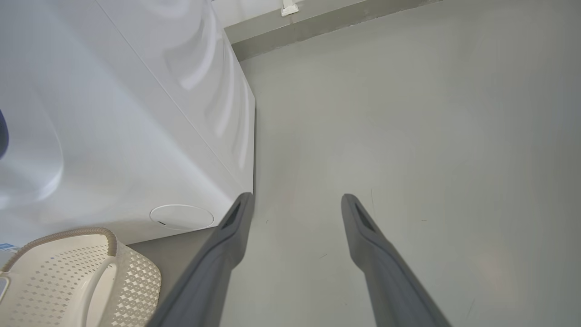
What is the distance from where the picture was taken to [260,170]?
0.50 metres

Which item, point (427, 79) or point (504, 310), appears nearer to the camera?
point (504, 310)

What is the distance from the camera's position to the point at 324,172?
1.473ft

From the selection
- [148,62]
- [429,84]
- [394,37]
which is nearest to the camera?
[148,62]

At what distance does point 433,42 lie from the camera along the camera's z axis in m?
0.63

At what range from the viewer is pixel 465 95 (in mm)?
467

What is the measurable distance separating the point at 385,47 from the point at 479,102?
352 mm

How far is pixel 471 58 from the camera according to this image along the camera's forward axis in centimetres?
53.7

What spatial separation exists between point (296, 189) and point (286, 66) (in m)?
0.52

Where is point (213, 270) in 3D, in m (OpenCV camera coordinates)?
(-0.022, 0.031, 0.063)

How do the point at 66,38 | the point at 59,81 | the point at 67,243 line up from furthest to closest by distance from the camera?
the point at 67,243 → the point at 59,81 → the point at 66,38

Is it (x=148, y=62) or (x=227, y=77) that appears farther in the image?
(x=227, y=77)

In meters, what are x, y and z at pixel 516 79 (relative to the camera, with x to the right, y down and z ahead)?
(0.485, -0.178, 0.452)

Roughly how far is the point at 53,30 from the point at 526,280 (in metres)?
0.53

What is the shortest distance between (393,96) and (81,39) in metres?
0.56

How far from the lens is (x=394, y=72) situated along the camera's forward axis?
0.59 metres

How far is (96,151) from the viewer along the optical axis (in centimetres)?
24.8

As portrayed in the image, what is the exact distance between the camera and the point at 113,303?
0.975 feet

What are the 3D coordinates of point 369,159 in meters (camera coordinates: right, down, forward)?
(0.156, -0.006, 0.438)

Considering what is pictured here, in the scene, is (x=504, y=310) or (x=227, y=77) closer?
(x=504, y=310)

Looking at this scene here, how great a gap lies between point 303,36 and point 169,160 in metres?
0.74

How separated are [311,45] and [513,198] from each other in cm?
76.0

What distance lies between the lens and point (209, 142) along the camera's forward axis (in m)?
0.33
